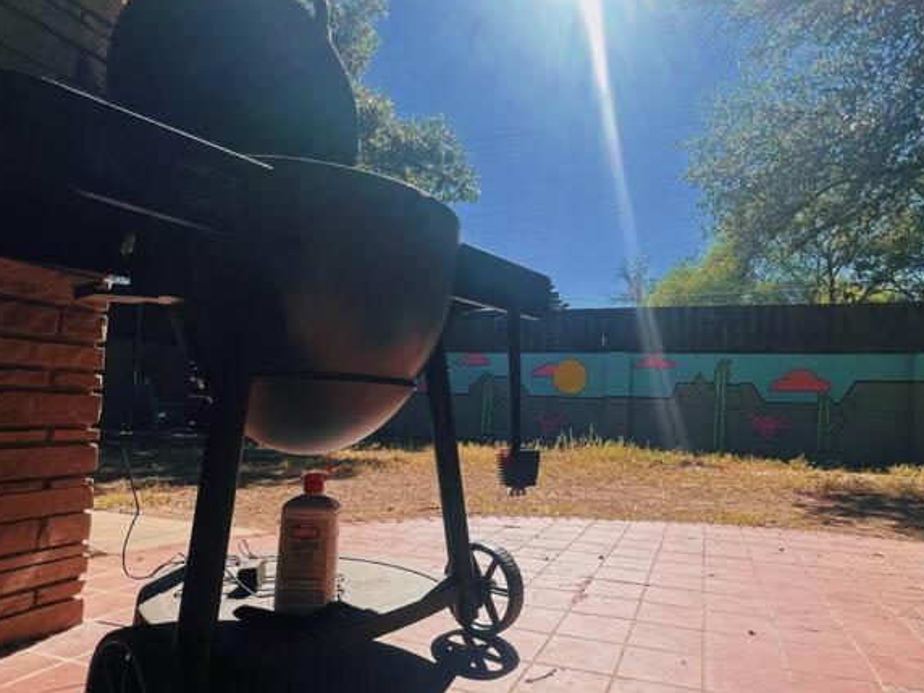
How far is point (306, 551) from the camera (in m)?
1.692
